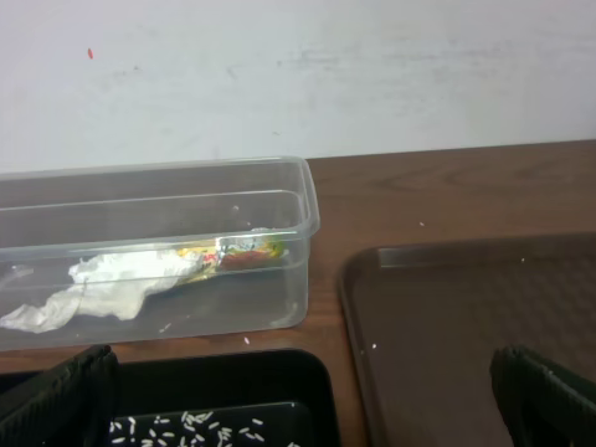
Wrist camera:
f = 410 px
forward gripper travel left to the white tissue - 0.16 m
